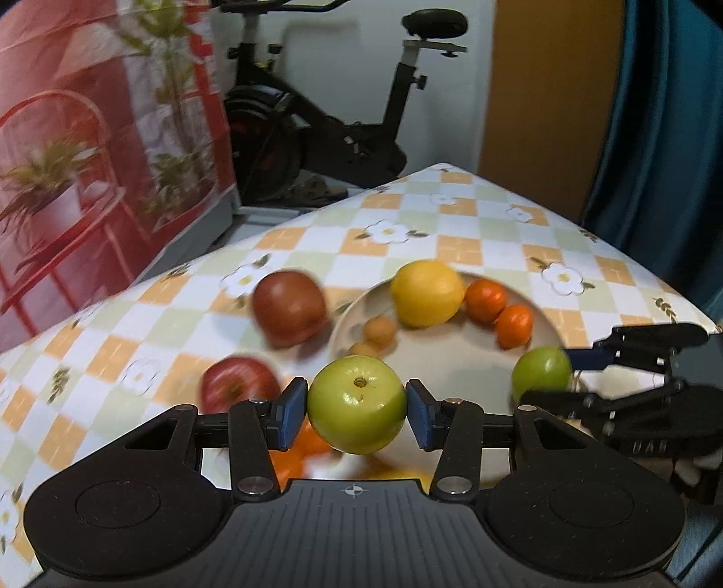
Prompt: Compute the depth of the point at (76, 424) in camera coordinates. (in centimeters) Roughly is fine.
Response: That's 22 cm.

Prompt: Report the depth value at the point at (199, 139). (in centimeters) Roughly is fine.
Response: Close to 93 cm.

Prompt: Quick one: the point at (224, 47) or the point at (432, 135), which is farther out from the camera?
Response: I'd go with the point at (432, 135).

